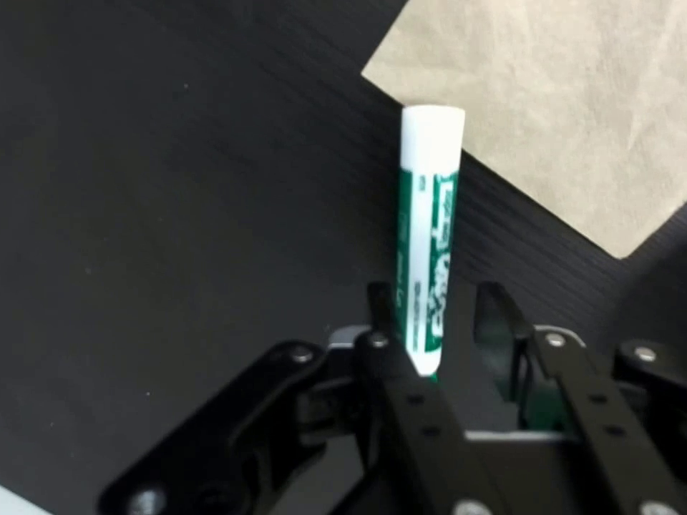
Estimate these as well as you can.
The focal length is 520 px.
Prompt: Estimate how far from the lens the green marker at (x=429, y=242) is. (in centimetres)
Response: 15.9 cm

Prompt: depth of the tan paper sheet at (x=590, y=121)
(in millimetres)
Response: 160 mm

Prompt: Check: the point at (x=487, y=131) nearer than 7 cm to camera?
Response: No

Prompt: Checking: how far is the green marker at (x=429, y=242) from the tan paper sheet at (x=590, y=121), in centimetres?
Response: 6.1 cm

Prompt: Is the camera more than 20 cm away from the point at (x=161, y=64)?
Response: No

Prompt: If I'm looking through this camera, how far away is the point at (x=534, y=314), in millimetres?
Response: 187 mm

